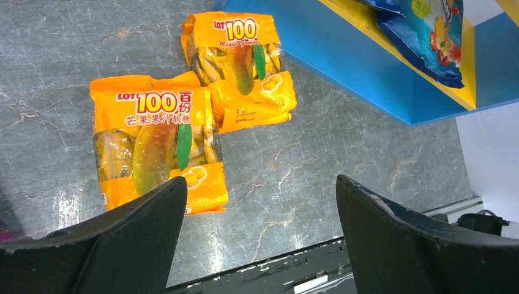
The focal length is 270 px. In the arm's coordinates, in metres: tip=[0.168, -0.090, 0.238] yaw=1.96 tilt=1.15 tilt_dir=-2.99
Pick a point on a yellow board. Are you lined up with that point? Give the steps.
Yellow board: pixel (357, 13)
Spot straight below the gripper: (179, 193)
Error right in the image ≈ 0.199 m
Error up in the image ≈ 0.246 m
Image right, in the arm's axes = (cos(yaw), sin(yaw)) = (cos(1.96), sin(1.96)) = (-0.379, 0.925)
Image up, in the arm's axes = (-sin(yaw), cos(yaw)) = (-0.925, -0.379)
Move = error right × image right + error up × image up = 0.199 × (-0.379, 0.925) + 0.246 × (-0.925, -0.379) = (-0.303, 0.091) m
New position = tip + move = (0.168, -0.090) + (-0.303, 0.091) = (-0.135, 0.001) m
Distance to move = √((-0.303)² + 0.091²) = 0.316 m
Lined up (within 0.02 m)? 0.316 ≥ 0.02, so no
